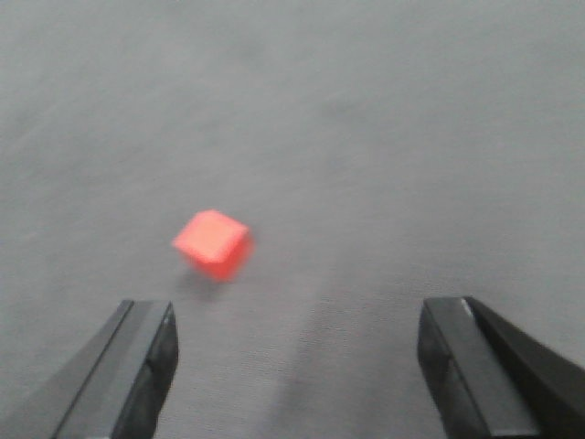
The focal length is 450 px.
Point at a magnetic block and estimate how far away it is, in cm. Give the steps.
Location: (214, 241)
Endpoints: (196, 268), (231, 219)
Size in the image = sqrt((231 - 196)**2 + (268 - 219)**2) = 60 px
True size ~ 4.8 cm
Depth = focal length * true size / size in the image = 450 * 4.8 / 60 = 36.0 cm
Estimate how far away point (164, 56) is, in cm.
52.2
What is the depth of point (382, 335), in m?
0.32
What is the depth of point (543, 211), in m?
0.37
